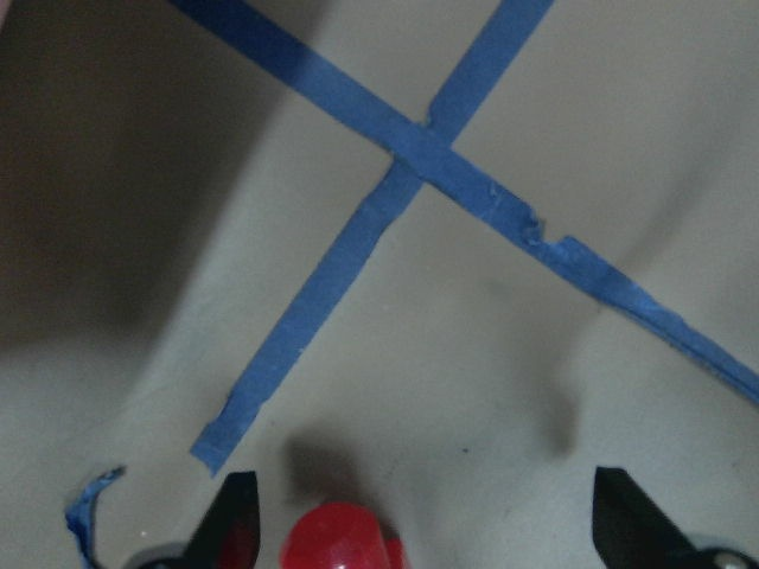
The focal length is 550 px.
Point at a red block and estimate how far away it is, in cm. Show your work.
Pixel: (345, 537)
Edges: (288, 535), (383, 535)
Size in pixels = 383 - 288 = 95 px
Actual size: about 2.5 cm
Distance = focal length * actual size / size in pixels = 550 * 2.5 / 95 = 14.5 cm
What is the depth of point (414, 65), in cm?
13.2
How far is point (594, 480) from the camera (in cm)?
14.3
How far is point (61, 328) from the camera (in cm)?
14.7
